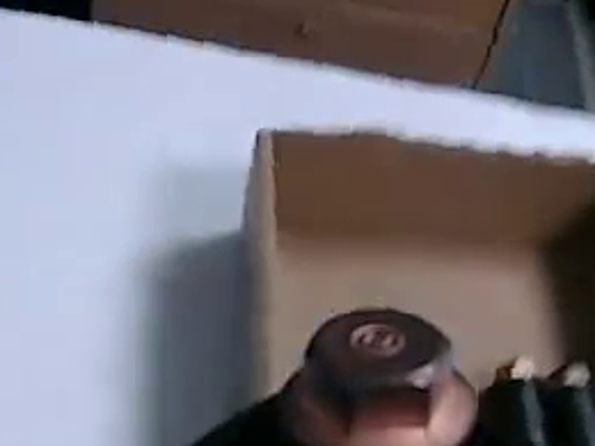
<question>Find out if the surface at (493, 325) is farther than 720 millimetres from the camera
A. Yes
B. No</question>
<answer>B. No</answer>
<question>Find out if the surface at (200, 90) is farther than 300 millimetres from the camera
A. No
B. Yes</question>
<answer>B. Yes</answer>
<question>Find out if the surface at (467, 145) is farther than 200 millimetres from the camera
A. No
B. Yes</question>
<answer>B. Yes</answer>
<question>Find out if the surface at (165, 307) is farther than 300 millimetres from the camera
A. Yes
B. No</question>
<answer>A. Yes</answer>
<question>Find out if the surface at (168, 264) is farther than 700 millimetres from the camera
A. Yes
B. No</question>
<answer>B. No</answer>
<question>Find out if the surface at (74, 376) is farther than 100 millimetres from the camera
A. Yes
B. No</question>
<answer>A. Yes</answer>
